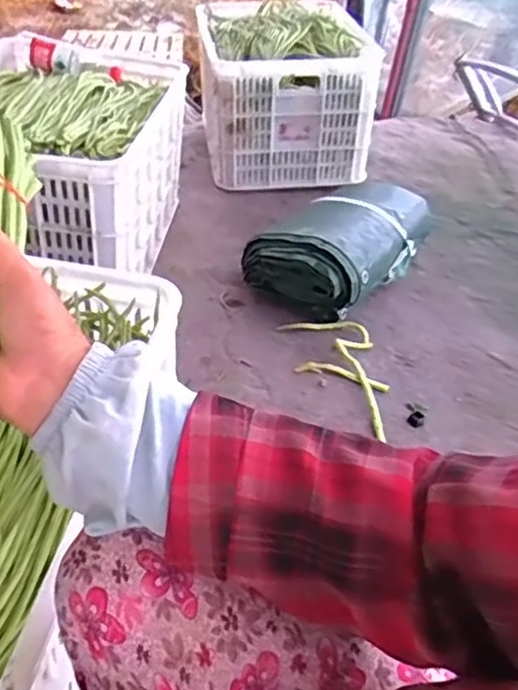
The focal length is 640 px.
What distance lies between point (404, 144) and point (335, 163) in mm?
434

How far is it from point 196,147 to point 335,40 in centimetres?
49.7

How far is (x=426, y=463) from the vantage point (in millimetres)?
344

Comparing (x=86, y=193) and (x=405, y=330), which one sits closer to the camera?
(x=86, y=193)

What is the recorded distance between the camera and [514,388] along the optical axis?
3.987ft

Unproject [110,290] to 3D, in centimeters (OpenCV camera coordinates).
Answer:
(-17.6, -6.5, 76.0)

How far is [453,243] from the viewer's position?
1.58m

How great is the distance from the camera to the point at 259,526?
324mm

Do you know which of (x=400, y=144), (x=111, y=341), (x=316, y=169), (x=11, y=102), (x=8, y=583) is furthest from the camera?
(x=400, y=144)

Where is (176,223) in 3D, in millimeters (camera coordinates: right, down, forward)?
(-198, -289, 1539)

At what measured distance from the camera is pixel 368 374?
3.820ft

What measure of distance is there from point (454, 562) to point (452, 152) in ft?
6.29

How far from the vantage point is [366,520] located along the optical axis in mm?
320

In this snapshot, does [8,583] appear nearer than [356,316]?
Yes

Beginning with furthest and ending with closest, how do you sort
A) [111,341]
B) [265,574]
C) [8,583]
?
1. [111,341]
2. [8,583]
3. [265,574]

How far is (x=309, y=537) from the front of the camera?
323 mm

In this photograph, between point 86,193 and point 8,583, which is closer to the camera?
point 8,583

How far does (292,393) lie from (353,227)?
39.8 centimetres

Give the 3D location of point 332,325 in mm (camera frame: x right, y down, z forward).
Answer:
(142, -36, 1257)

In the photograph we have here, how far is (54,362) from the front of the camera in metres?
0.34

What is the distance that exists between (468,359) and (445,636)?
3.329ft

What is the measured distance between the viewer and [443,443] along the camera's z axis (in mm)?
1059

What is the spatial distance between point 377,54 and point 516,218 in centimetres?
55.5
